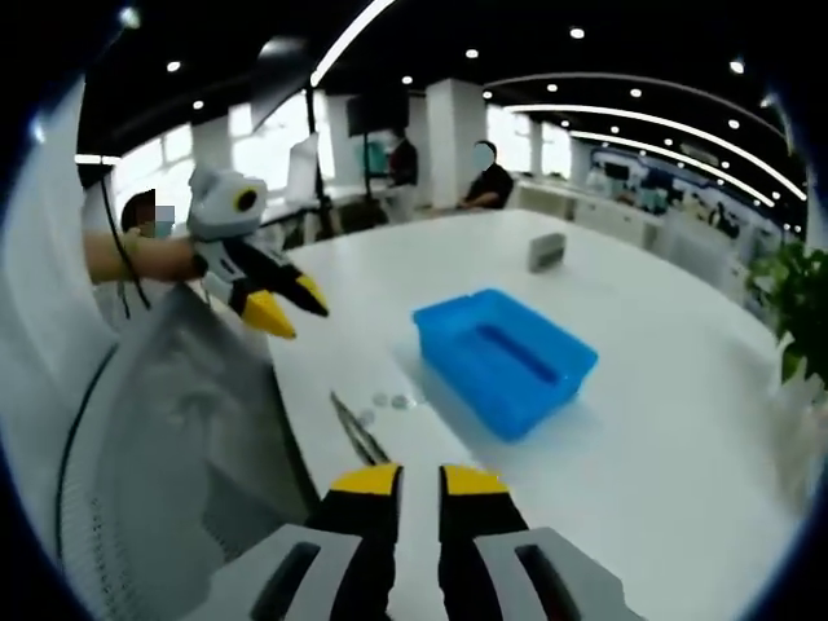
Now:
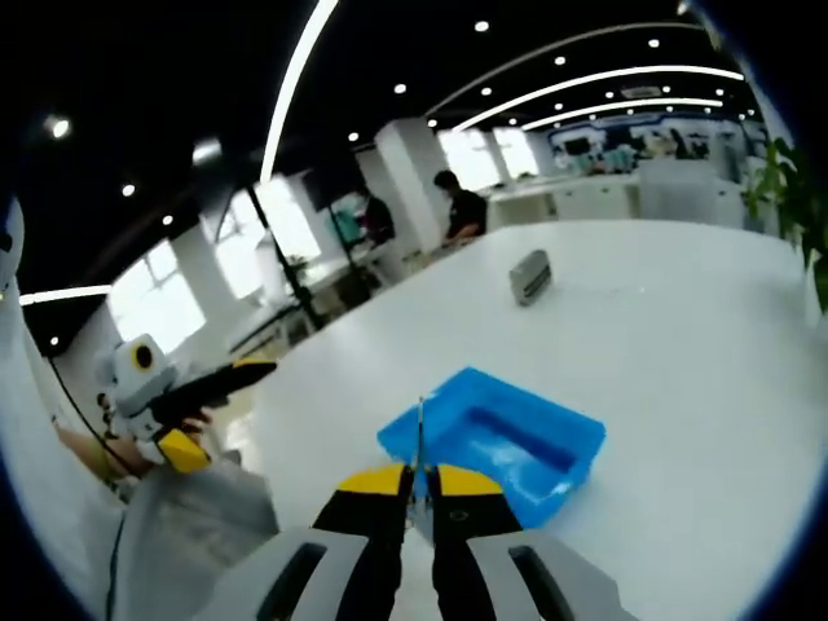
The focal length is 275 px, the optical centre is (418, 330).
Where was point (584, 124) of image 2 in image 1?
[631, 155]
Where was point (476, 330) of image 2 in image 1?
[489, 275]
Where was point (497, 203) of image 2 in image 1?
[522, 188]
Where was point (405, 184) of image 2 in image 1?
[440, 140]
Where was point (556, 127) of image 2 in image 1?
[604, 146]
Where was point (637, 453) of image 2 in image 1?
[607, 396]
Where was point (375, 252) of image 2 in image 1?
[392, 191]
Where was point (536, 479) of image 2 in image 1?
[527, 383]
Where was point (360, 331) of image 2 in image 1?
[377, 248]
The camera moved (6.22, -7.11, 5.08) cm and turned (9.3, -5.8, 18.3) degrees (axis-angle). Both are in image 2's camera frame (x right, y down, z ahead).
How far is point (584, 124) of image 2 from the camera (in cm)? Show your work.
Match in image 1: (631, 155)
Lens distortion: too large to triangulate
Estimated depth ~ 333.5 cm
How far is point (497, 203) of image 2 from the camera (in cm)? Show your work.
Match in image 1: (522, 188)
Lens distortion: too large to triangulate
Estimated depth ~ 303.1 cm
